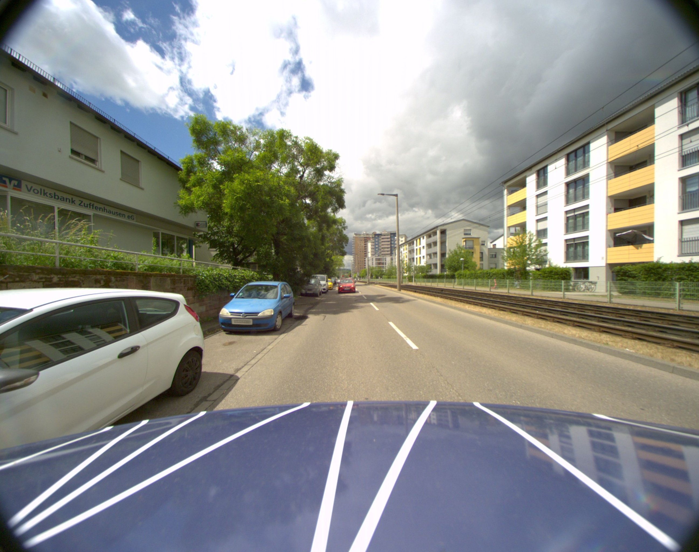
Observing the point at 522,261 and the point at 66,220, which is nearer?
the point at 66,220

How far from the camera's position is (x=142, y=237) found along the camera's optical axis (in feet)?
42.8

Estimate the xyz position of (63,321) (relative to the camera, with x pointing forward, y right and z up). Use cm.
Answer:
(209, -244, -37)

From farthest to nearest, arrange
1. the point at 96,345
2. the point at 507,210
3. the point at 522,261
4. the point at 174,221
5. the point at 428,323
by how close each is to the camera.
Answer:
1. the point at 507,210
2. the point at 522,261
3. the point at 174,221
4. the point at 428,323
5. the point at 96,345

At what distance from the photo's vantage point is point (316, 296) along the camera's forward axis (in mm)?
21598

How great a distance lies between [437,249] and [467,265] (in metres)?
15.3

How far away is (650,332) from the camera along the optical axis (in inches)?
271

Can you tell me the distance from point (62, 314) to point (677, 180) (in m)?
27.8

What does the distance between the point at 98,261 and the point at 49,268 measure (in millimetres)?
879

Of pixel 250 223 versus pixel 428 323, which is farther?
pixel 250 223

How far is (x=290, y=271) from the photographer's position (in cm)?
1598

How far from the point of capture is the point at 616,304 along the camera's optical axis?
40.4 feet

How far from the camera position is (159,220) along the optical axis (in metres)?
13.5

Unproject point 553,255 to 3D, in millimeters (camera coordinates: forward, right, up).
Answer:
(25146, 20718, 2325)

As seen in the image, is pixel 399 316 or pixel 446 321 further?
pixel 399 316

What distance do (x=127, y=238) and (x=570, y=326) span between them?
18.7 meters

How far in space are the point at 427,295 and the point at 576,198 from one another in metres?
17.2

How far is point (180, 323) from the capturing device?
3.45m

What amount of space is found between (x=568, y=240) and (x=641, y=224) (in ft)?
19.2

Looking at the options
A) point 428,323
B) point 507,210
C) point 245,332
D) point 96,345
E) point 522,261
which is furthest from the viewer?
point 507,210

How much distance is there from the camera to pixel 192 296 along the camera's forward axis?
7.43 m

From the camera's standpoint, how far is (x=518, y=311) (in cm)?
1003

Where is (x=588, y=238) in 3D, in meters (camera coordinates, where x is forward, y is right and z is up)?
(21.73, 21.02, 3.56)
